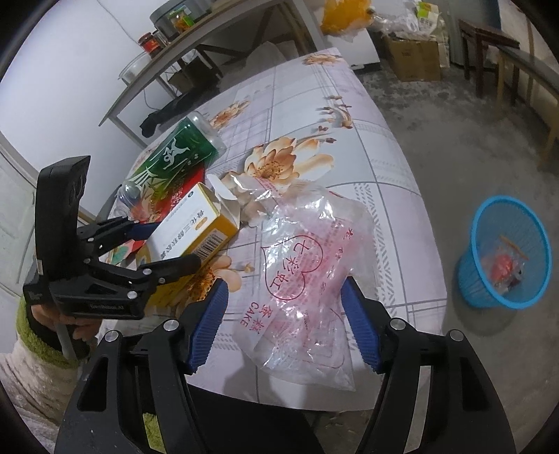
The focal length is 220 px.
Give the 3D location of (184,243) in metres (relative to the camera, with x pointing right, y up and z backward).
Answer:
(-0.084, -0.012, -0.165)

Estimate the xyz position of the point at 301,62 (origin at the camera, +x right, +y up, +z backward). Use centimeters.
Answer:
(3.4, 35.9, -36.3)

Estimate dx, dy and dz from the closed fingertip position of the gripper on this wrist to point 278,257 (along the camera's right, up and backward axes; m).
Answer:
(-0.005, 0.018, -0.012)

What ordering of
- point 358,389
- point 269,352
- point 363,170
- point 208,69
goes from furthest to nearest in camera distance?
point 208,69, point 363,170, point 269,352, point 358,389

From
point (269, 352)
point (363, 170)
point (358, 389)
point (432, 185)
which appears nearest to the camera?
point (358, 389)

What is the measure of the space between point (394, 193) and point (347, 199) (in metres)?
0.043

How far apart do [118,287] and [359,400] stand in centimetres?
16.5

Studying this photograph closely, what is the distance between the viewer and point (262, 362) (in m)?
0.123

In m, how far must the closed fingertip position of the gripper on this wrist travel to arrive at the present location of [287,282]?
0.004

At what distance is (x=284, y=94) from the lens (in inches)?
11.69

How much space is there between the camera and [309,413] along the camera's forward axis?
96mm

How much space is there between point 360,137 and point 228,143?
7.38 inches

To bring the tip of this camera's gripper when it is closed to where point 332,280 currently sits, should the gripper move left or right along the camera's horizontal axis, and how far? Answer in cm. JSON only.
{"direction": "right", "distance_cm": 2.6}

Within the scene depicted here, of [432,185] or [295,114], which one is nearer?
[295,114]

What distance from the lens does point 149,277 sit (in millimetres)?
128

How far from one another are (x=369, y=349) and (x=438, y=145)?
91.0 centimetres

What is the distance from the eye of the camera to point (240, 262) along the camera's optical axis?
168mm

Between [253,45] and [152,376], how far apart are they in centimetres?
185.6

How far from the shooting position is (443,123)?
2.272ft

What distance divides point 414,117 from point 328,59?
697 mm

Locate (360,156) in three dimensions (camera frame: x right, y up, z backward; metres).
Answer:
(0.065, 0.063, -0.172)

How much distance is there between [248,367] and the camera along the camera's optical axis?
125mm

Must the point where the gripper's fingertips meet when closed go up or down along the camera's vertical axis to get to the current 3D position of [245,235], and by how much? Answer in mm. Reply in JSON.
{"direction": "up", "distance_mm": 31}

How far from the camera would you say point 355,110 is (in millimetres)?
215

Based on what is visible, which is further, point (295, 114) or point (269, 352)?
point (295, 114)

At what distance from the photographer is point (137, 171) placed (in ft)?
0.812

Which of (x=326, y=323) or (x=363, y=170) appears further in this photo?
(x=363, y=170)
